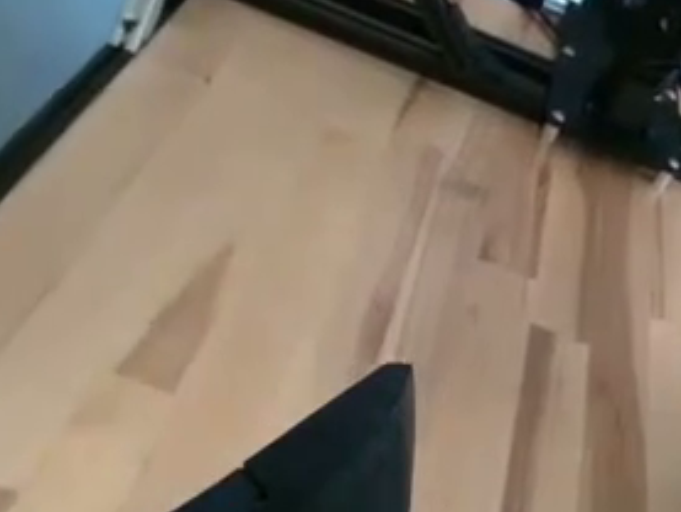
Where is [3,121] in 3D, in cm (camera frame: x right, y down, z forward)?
(-20.9, -8.5, 55.8)

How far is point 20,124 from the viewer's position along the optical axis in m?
0.55

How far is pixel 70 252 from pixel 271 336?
0.12 meters

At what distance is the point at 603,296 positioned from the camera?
1.770 ft

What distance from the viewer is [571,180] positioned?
2.018ft

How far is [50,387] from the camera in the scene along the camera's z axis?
0.42 metres

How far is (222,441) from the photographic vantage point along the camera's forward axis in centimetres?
41.5

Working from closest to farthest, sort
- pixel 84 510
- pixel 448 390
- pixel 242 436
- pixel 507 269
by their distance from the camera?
1. pixel 84 510
2. pixel 242 436
3. pixel 448 390
4. pixel 507 269

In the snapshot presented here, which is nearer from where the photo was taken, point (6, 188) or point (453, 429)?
point (453, 429)

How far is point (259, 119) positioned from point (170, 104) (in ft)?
0.19

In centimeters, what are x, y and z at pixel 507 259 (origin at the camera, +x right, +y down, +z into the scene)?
(11.7, 0.3, 54.4)

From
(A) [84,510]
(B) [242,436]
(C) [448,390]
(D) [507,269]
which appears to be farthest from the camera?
(D) [507,269]

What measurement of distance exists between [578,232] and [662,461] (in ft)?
0.61

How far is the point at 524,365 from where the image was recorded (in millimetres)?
486

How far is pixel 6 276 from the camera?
45.4 cm

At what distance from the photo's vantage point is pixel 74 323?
44.4cm

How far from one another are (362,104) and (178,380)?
27.5 centimetres

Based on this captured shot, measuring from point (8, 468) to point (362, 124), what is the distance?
0.33m

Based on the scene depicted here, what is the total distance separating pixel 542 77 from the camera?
0.67m

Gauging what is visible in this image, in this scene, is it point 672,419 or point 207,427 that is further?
point 672,419

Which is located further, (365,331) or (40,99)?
(40,99)

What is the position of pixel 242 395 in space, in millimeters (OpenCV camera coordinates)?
(-49, 73, 435)

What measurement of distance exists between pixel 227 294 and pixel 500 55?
34.6 centimetres
